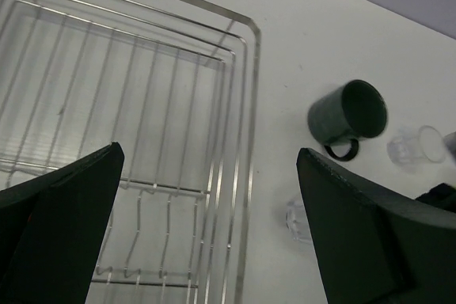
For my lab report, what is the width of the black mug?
Approximately 4.6 in
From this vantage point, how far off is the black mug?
Approximately 19.4 in
